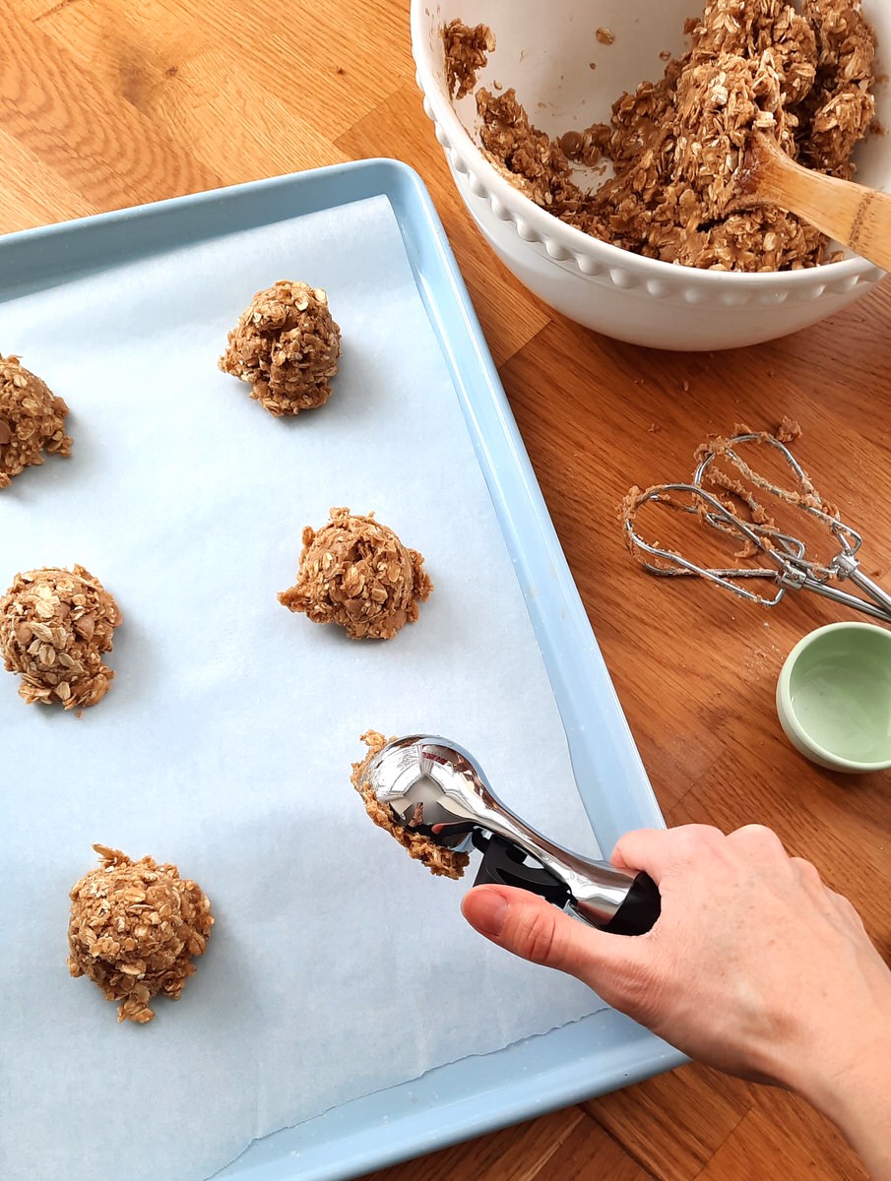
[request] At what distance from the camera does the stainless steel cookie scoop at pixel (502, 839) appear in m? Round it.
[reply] 0.46
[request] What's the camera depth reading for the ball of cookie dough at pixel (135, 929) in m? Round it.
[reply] 0.49
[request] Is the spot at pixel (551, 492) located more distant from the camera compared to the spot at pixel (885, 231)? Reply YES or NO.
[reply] YES
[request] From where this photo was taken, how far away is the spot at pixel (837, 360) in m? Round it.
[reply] 0.60
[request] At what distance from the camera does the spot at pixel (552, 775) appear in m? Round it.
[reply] 0.54
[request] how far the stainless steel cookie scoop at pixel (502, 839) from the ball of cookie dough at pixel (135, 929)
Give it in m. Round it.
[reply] 0.13
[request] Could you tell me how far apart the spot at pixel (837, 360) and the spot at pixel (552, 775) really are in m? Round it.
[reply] 0.20
